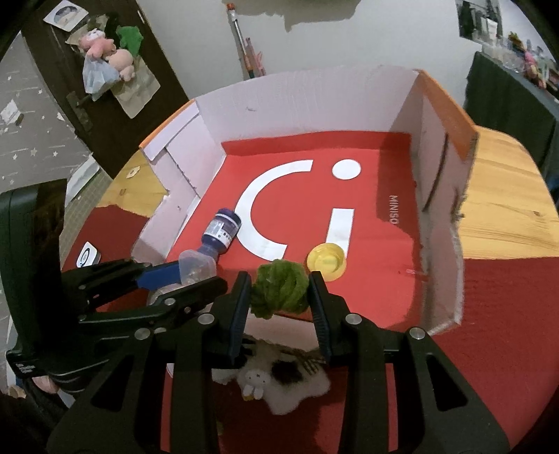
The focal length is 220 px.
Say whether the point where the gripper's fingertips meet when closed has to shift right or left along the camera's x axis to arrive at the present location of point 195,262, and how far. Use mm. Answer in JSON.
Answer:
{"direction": "left", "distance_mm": 63}

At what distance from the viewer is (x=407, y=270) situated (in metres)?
0.14

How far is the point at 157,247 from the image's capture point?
21.9cm

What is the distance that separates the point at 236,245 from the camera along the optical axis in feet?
0.69

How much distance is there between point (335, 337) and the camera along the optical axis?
7.0 cm

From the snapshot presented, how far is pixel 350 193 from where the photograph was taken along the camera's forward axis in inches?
8.24

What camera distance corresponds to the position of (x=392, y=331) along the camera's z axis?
0.230ft

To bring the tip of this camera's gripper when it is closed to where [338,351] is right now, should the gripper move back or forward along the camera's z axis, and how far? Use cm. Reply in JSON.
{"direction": "back", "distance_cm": 6.4}

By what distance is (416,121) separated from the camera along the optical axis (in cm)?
17.5

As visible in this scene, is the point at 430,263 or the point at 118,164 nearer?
the point at 430,263

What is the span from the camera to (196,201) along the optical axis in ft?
0.90

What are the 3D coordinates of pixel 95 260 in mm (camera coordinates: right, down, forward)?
(-324, 67, 279)

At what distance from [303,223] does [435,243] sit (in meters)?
0.12

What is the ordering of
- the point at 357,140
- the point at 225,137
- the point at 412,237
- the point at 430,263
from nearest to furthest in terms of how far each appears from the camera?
the point at 430,263 < the point at 412,237 < the point at 357,140 < the point at 225,137

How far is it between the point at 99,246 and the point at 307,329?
0.41 metres

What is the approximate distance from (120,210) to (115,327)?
36.8 cm

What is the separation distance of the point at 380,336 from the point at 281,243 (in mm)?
138

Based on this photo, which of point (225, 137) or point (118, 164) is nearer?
point (225, 137)

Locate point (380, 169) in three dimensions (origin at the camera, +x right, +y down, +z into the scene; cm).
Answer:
(11.2, -5.8, 21.2)

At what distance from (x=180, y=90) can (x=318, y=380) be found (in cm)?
172.3

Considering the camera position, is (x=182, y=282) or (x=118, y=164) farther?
(x=118, y=164)

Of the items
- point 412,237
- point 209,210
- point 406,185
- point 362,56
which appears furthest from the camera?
point 362,56

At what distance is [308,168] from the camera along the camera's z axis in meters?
0.25

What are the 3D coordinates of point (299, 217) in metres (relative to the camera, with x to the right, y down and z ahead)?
(0.021, -0.005, 0.211)

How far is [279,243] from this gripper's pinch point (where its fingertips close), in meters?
0.07

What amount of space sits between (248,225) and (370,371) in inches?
7.40

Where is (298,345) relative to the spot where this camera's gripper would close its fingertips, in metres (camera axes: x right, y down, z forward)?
(0.013, 0.047, 0.001)
